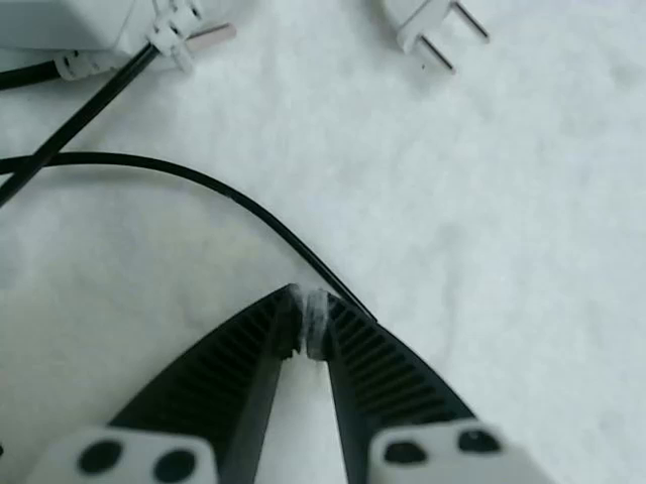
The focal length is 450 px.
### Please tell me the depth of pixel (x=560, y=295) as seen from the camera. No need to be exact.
It's roughly 5 inches from the lens.

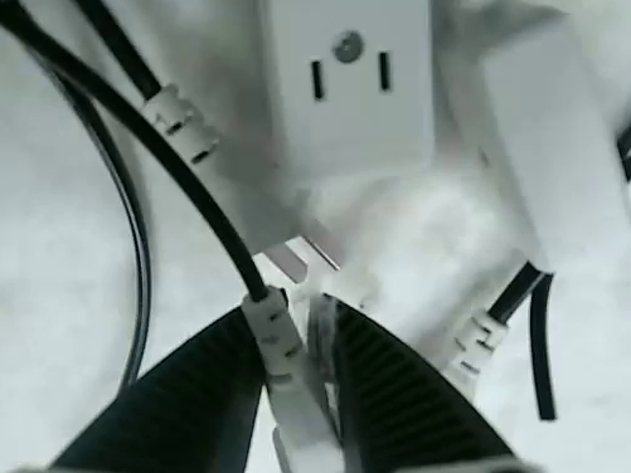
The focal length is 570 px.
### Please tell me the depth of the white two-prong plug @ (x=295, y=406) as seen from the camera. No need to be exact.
It's roughly 5 inches from the lens.

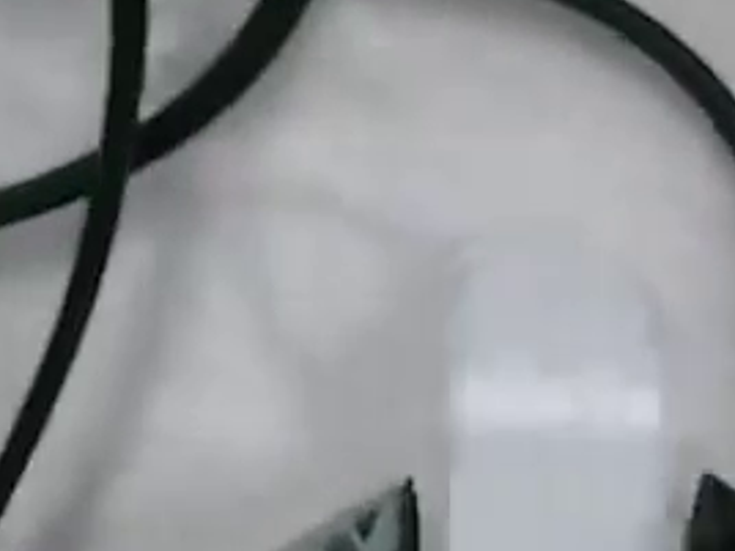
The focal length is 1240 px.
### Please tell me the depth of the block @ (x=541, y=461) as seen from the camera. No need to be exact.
It's roughly 4 inches from the lens.

